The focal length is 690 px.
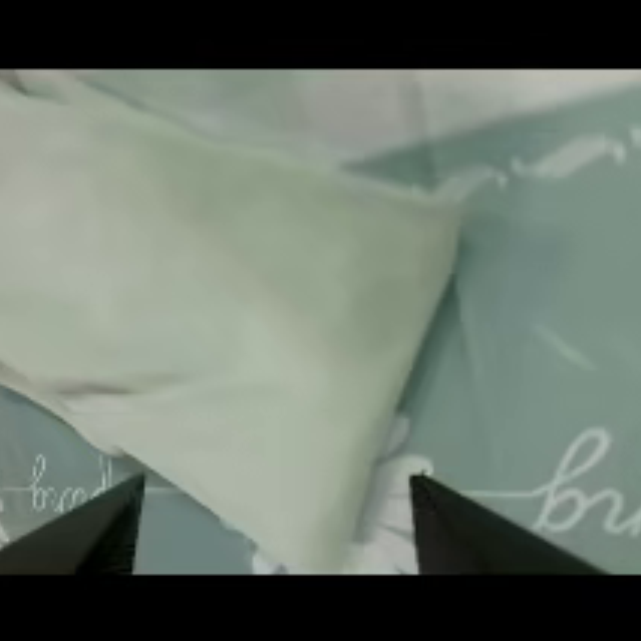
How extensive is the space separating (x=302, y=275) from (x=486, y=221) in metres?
0.07

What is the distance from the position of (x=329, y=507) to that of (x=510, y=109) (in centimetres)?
16.6

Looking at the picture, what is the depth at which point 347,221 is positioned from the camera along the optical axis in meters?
0.27

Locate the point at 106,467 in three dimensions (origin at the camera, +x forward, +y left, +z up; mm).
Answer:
(378, 120, -83)

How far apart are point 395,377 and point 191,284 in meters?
0.10

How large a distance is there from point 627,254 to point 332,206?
0.342 feet

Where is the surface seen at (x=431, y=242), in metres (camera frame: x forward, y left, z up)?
(0.250, -0.039, 0.028)

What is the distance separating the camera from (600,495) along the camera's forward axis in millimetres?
231

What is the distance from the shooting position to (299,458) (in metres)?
0.29

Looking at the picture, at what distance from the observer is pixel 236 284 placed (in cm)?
29.4

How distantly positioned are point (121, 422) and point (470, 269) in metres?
0.20

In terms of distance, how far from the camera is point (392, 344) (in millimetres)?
263

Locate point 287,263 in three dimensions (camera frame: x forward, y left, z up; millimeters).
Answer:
(280, 13, 23)

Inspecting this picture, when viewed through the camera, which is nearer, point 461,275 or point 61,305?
point 461,275

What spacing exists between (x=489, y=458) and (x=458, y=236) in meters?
0.08

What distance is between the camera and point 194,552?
13.71 inches

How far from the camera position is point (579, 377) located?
23.0 cm

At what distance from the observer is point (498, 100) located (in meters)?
0.23

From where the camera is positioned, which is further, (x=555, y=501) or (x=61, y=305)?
(x=61, y=305)

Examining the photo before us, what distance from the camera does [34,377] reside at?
1.229 ft
